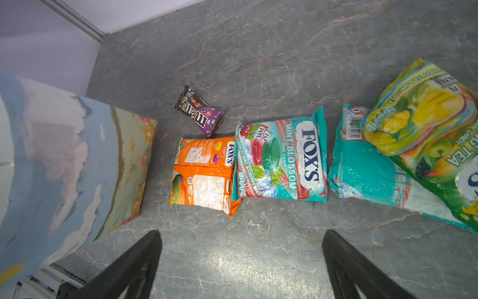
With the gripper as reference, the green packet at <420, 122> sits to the right.
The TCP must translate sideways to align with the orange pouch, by 6.8 centimeters left.
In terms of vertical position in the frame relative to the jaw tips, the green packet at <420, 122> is further up.
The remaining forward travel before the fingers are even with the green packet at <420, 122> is 11.9 centimeters.
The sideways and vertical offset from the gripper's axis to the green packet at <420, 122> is 20.3 centimeters right and 2.4 centimeters up.
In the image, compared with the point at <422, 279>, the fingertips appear higher.
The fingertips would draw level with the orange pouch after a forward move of 17.4 centimeters.
